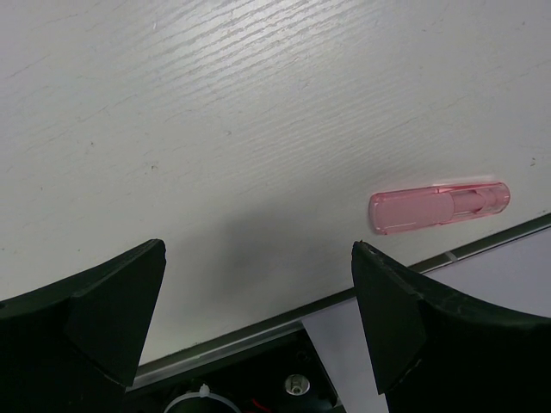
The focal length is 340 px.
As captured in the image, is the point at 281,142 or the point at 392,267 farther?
the point at 281,142

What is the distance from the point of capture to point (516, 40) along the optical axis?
0.625 feet

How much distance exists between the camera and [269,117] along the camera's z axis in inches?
8.20

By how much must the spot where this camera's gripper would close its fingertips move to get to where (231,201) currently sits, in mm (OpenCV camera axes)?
(-20, -22, 76)

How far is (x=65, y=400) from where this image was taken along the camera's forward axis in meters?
0.080

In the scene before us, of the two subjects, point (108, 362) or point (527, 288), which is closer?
point (108, 362)

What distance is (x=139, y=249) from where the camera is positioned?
0.130 metres

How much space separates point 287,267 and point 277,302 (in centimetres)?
2.9

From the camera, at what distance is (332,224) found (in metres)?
0.226

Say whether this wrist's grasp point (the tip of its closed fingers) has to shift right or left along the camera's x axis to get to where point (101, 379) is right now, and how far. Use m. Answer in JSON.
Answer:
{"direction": "left", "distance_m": 0.042}

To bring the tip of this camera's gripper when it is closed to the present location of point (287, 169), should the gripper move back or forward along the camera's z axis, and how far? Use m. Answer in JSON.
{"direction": "forward", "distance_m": 0.068}

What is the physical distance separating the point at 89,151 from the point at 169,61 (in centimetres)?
7.9

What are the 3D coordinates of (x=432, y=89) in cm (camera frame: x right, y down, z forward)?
(9.7, -7.2, 20.0)

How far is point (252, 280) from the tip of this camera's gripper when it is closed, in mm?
98

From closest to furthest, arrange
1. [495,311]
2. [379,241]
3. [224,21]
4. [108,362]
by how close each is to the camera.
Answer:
[495,311] < [108,362] < [224,21] < [379,241]

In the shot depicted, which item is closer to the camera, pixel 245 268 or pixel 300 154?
pixel 300 154

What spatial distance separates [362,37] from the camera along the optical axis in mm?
193

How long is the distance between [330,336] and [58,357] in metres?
0.204

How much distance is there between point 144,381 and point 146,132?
0.197 metres

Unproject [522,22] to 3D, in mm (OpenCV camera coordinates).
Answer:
(142, -105, 188)

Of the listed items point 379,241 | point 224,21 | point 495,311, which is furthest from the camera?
point 379,241

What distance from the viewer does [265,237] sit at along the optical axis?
23.1cm

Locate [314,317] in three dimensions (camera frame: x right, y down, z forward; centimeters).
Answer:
(3.3, 7.7, 24.3)

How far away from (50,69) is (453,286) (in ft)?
0.974

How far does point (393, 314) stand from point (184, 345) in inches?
8.04

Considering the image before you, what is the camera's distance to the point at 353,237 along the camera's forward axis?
229 millimetres

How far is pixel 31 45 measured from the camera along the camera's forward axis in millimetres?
202
